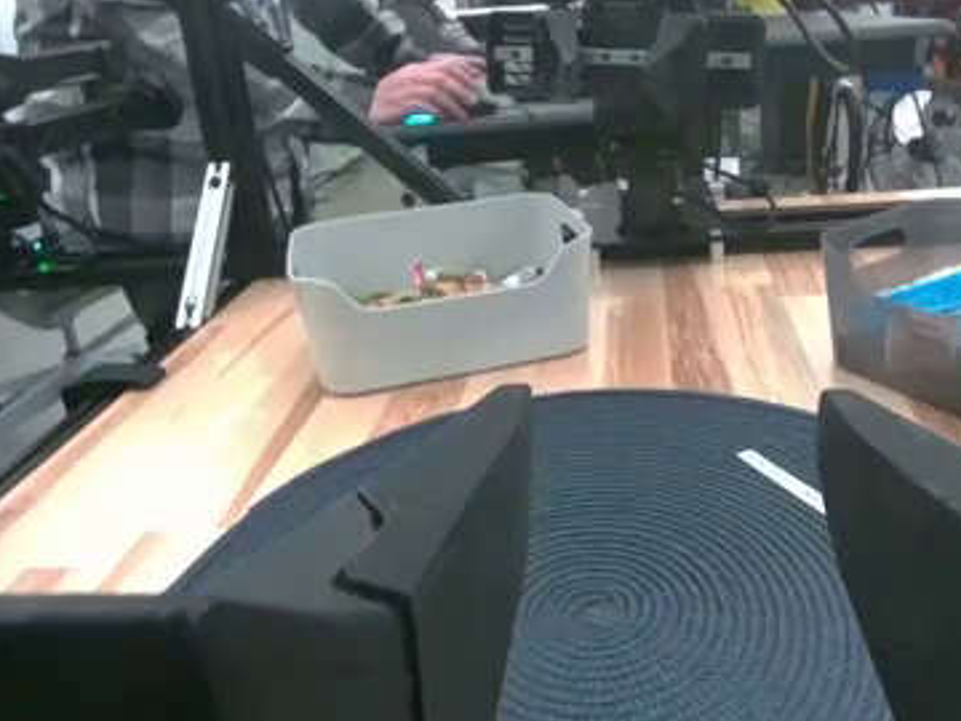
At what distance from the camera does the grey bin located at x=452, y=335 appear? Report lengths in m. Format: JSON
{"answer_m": 0.551}
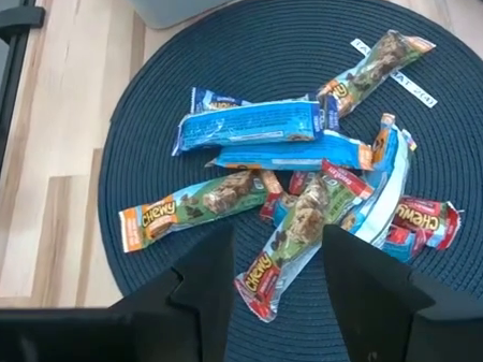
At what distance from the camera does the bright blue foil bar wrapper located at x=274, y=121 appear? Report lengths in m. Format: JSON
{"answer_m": 0.275}
